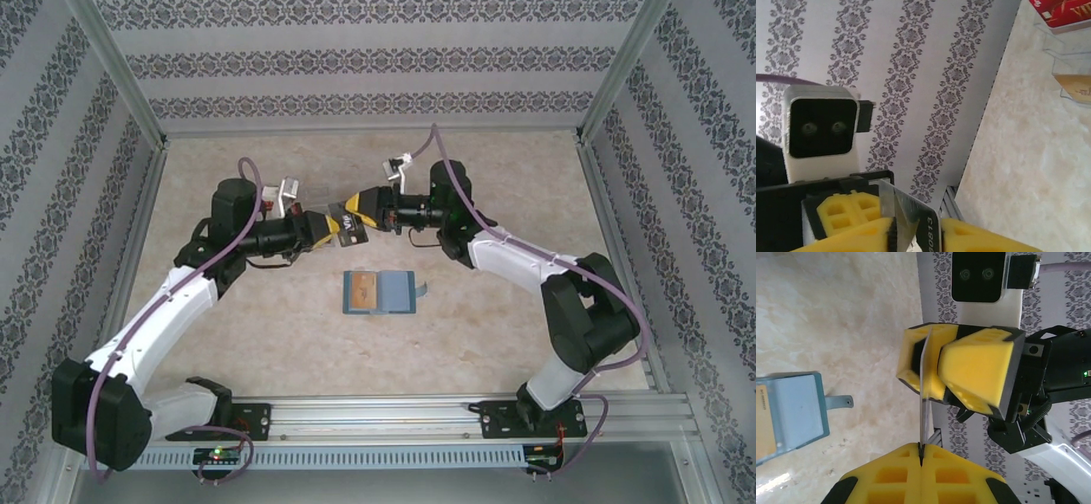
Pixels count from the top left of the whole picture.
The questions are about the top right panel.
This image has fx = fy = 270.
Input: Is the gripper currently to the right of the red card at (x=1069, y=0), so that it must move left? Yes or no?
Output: No
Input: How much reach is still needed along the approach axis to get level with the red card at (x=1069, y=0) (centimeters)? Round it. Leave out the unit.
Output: 23
